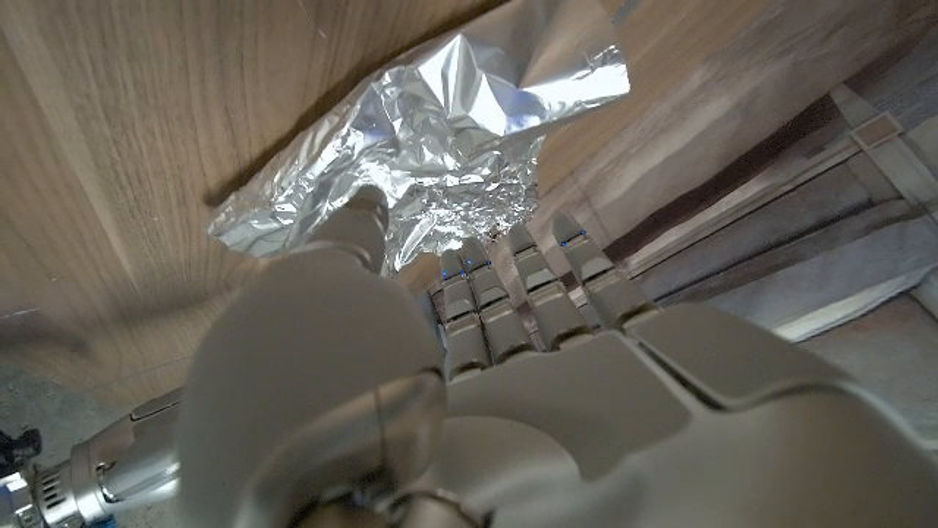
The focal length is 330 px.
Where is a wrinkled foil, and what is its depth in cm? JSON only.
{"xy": [431, 134], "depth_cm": 23.5}
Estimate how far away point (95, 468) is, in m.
0.267
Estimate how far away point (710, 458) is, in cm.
4.9
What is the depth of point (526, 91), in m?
0.203
